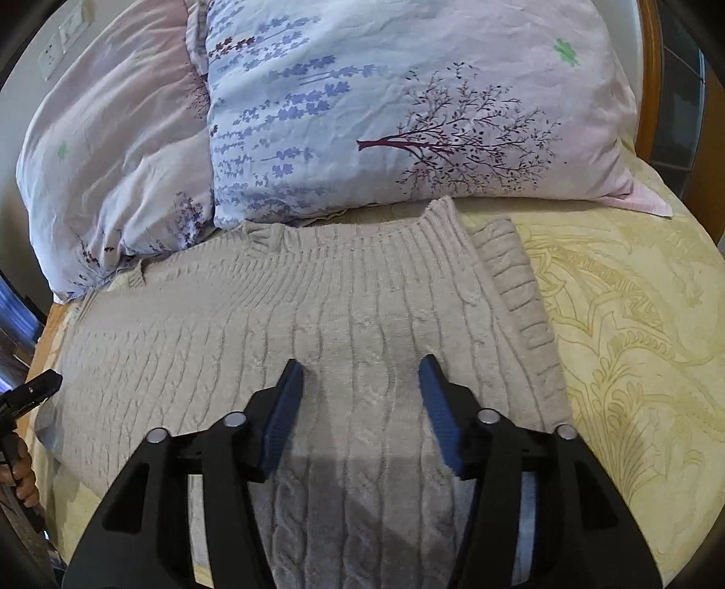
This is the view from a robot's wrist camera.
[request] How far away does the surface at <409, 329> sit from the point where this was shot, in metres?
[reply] roughly 0.127 metres
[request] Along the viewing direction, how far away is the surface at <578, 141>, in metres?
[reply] roughly 0.135 metres
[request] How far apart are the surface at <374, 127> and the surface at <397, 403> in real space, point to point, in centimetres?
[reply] roughly 16.2 centimetres
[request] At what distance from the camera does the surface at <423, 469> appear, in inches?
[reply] roughly 3.4 inches
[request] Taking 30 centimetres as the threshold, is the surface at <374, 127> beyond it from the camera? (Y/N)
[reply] N
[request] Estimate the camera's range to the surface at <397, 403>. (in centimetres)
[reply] roughly 10.7 centimetres
